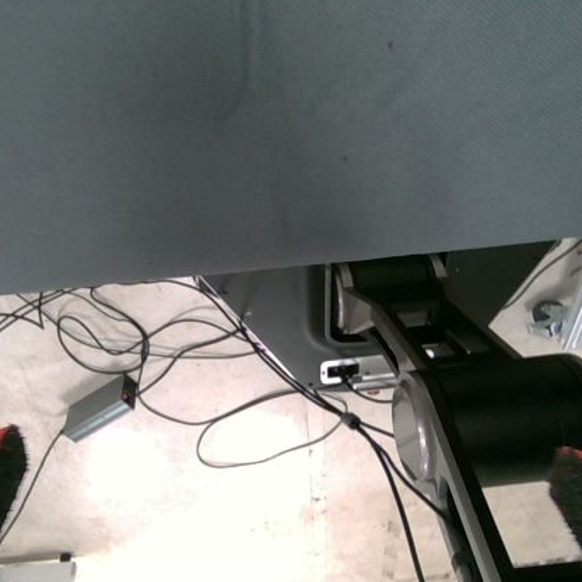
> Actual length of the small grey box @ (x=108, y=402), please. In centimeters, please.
22.5 cm
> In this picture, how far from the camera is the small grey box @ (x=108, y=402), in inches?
54.0 in
